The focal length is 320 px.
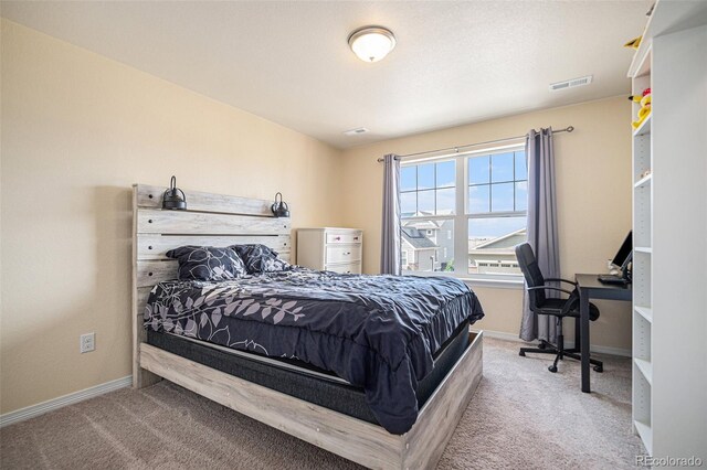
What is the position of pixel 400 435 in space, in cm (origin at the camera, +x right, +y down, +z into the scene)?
(18, 77, 124)

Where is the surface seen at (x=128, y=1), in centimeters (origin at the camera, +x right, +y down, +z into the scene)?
(-132, -137, 188)

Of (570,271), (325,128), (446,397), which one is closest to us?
(446,397)

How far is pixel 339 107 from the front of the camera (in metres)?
3.40

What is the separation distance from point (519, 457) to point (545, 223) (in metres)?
2.43

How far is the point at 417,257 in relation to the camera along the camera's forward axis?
451cm

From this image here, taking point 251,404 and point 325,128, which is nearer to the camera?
point 251,404

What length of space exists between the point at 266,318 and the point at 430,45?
2.15m

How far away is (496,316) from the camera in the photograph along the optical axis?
3.72 metres

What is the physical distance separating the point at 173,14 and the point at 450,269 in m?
3.68

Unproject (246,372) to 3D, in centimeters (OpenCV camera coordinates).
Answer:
(-59, 76, 178)

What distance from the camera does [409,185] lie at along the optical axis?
4.55 m

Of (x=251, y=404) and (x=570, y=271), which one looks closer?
(x=251, y=404)

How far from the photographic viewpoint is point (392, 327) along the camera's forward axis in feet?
4.43

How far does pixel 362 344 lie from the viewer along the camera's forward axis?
1.35 meters

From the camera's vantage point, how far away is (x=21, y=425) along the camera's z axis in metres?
1.94

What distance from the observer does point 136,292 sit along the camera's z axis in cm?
243

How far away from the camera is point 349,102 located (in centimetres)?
327

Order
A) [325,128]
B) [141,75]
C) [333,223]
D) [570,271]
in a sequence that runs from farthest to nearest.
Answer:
[333,223]
[325,128]
[570,271]
[141,75]

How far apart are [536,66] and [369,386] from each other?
9.05 feet

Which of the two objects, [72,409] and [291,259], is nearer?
[72,409]

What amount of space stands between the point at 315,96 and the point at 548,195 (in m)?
2.60

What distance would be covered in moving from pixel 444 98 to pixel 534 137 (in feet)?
3.71
